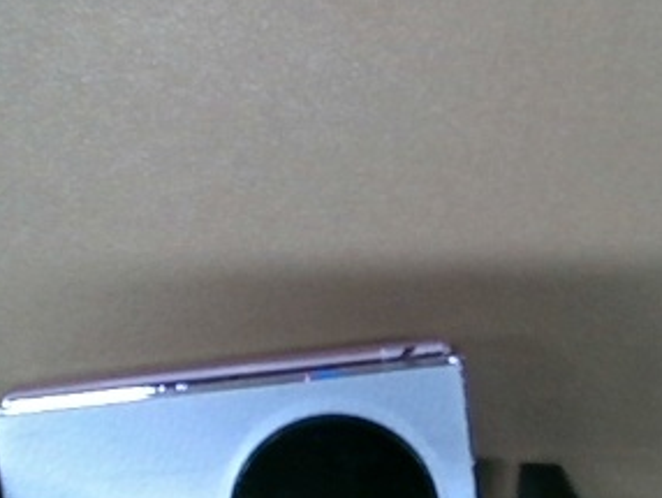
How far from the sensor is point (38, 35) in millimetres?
153

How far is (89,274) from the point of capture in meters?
0.156

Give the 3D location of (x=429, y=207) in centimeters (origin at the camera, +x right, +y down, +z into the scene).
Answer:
(1.7, -0.7, 15.4)

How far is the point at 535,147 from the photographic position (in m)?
0.153

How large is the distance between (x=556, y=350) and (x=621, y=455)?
21 mm

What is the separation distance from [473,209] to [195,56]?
0.179 feet

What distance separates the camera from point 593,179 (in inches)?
6.03

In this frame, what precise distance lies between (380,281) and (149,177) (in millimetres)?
44

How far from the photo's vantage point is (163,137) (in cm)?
15.4

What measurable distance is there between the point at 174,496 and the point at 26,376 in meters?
0.040

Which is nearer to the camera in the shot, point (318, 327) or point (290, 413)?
point (290, 413)

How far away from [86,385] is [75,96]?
0.161 ft

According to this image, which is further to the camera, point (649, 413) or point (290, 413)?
point (649, 413)

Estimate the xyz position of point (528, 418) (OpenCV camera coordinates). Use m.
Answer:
(0.034, 0.029, 0.157)

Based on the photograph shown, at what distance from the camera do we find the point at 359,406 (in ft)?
0.441

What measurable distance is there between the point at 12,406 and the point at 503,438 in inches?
3.16

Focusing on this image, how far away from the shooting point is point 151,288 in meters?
0.156

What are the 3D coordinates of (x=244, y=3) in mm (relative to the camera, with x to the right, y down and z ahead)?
(-15, -43, 152)

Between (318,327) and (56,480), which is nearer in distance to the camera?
(56,480)

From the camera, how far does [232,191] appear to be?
0.507 ft

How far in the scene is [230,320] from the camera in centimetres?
15.6
